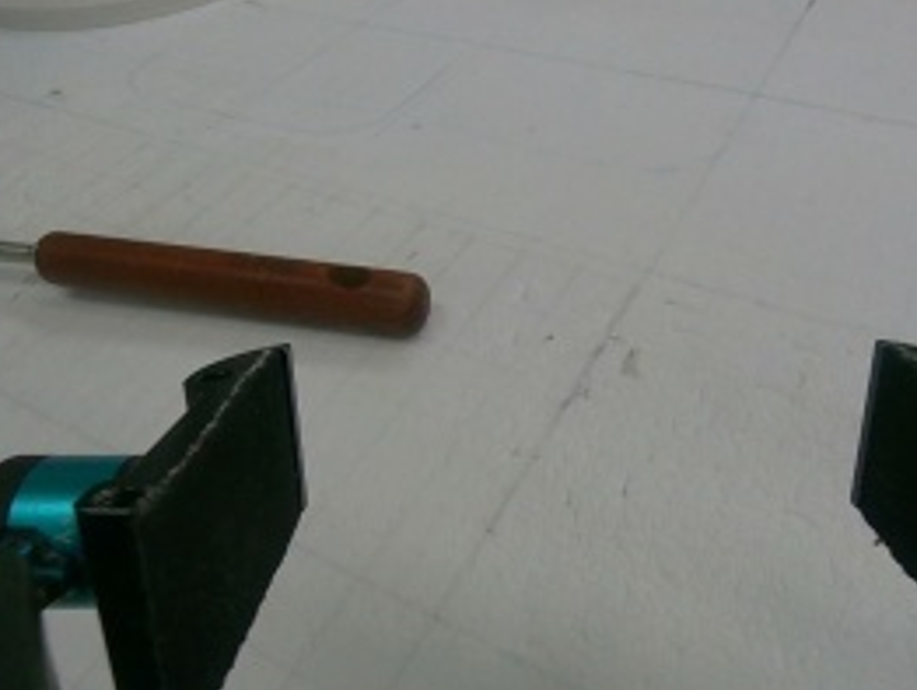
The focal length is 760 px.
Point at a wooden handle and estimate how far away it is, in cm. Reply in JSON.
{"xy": [285, 288], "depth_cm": 22.1}
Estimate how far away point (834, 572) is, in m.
0.166
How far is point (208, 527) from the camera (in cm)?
7.5
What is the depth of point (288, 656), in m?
0.160
